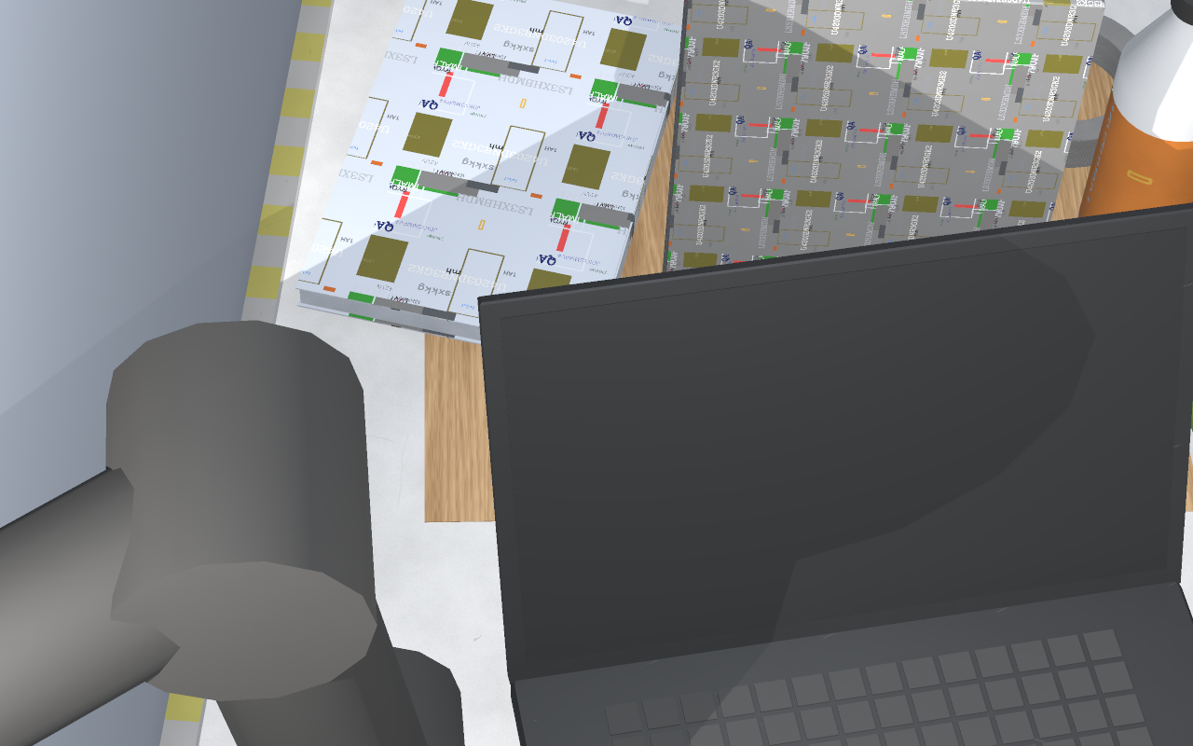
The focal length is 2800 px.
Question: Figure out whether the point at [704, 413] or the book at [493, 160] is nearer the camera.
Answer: point at [704, 413]

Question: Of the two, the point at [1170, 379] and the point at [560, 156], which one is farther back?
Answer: point at [560, 156]

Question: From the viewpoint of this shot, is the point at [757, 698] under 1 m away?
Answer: No.

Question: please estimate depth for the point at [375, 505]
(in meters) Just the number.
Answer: 1.47

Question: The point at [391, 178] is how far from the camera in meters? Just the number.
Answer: 1.58

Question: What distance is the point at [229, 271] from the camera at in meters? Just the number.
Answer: 2.55

